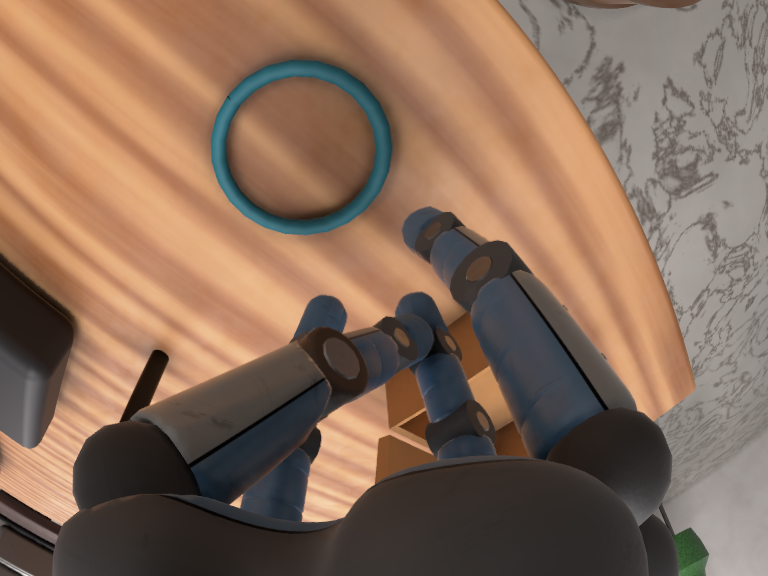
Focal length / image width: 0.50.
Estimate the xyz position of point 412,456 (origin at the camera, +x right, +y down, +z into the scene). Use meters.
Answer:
(0.022, 0.132, 0.280)

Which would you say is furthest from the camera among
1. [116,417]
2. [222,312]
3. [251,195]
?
[116,417]

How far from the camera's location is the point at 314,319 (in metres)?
0.176

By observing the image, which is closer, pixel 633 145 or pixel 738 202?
pixel 633 145

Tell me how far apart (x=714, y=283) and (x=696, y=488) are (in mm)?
3761

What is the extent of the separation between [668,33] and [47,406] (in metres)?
1.524

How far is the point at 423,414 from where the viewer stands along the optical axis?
31.6 centimetres

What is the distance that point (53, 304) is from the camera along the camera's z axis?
0.264 m

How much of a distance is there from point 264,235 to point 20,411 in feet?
1.021

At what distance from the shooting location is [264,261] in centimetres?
25.7

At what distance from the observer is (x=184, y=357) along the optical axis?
1.006ft

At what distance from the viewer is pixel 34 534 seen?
920mm

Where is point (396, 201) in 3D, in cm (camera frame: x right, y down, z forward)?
(0.8, -5.5, 23.8)

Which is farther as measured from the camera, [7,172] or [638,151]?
[638,151]

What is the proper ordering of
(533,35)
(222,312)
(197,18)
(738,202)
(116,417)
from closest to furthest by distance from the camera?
(197,18)
(222,312)
(116,417)
(533,35)
(738,202)

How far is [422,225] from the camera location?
0.147 meters

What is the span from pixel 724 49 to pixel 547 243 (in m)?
1.325

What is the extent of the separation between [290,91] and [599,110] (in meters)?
1.025

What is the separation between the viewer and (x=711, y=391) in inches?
72.39

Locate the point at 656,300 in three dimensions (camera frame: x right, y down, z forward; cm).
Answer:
(26.3, 1.2, 30.5)

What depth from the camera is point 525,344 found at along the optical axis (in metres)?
0.072

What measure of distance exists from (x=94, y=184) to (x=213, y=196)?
0.317ft

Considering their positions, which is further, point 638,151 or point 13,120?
point 638,151
